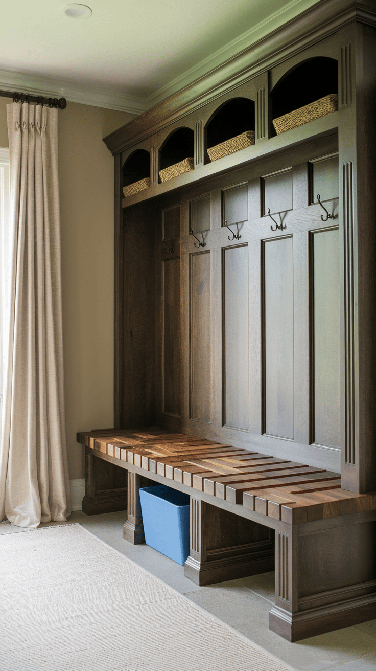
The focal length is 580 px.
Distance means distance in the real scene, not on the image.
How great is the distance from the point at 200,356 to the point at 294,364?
0.86 metres

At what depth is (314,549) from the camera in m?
2.13

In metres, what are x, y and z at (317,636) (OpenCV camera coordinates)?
(0.48, 1.11, 2.12)

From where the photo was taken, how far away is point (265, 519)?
218cm

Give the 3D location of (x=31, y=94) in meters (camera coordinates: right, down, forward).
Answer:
(-1.00, -1.53, 3.68)

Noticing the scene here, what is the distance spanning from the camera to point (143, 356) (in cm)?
404

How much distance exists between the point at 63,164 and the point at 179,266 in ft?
3.40

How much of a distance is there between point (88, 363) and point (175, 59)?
6.51 ft

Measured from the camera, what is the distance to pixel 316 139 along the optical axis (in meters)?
2.62

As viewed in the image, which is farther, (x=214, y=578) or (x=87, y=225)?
(x=87, y=225)

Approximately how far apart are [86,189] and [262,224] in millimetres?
1499

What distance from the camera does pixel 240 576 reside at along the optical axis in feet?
8.87

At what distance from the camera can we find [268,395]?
294 centimetres

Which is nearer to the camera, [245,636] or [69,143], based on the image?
[245,636]

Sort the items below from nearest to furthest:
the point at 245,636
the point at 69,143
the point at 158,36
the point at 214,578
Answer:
the point at 245,636 < the point at 214,578 < the point at 158,36 < the point at 69,143

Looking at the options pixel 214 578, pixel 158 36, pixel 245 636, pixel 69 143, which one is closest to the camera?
pixel 245 636

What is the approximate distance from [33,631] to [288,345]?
1639 millimetres

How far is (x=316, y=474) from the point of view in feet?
8.20

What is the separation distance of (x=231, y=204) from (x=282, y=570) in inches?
76.6

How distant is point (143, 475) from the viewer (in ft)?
9.91

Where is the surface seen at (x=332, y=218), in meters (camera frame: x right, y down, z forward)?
(0.64, -0.52, 2.55)

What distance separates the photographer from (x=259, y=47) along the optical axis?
2576 millimetres
